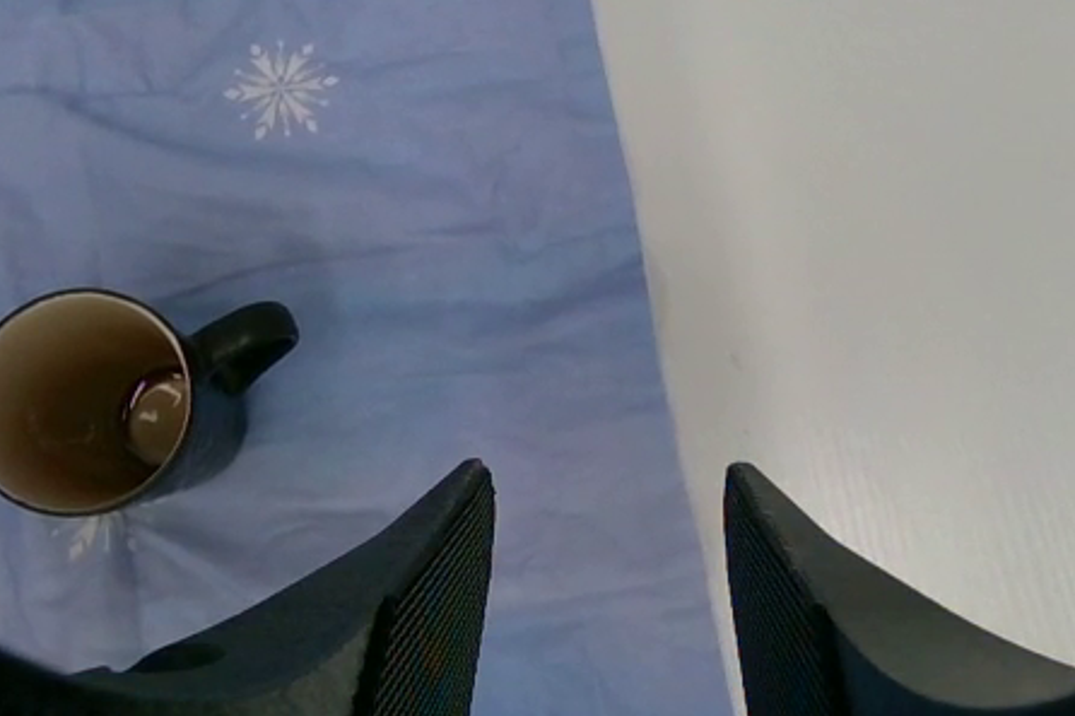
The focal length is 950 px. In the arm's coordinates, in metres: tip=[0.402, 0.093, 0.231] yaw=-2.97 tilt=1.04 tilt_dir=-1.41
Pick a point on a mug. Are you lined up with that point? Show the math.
Mug: at (95, 411)
Spot straight below the gripper: (602, 510)
Error right in the image ≈ -0.176 m
Error up in the image ≈ 0.031 m
Image right, in the arm's axes = (cos(yaw), sin(yaw)) = (cos(-2.97), sin(-2.97)) = (-0.985, -0.171)
Image up, in the arm's axes = (-sin(yaw), cos(yaw)) = (0.171, -0.985)
Move = error right × image right + error up × image up = -0.176 × (-0.985, -0.171) + 0.031 × (0.171, -0.985) = (0.179, 0.000) m
New position = tip + move = (0.402, 0.093) + (0.179, 0.000) = (0.581, 0.093) m
Length of the move = √(0.179² + 0.000²) = 0.179 m
Lined up (within 0.02 m)? 0.179 ≥ 0.02, so no
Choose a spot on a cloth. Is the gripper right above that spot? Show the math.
Cloth: at (362, 138)
Spot straight below the gripper: (602, 510)
Error right in the image ≈ -0.096 m
Error up in the image ≈ 0.142 m
Image right, in the arm's axes = (cos(yaw), sin(yaw)) = (cos(-2.97), sin(-2.97)) = (-0.985, -0.171)
Image up, in the arm's axes = (-sin(yaw), cos(yaw)) = (0.171, -0.985)
Move = error right × image right + error up × image up = -0.096 × (-0.985, -0.171) + 0.142 × (0.171, -0.985) = (0.119, -0.123) m
New position = tip + move = (0.402, 0.093) + (0.119, -0.123) = (0.521, -0.030) m
Length of the move = √(0.119² + (-0.123)²) = 0.171 m
Lined up (within 0.02 m)? 0.171 ≥ 0.02, so no
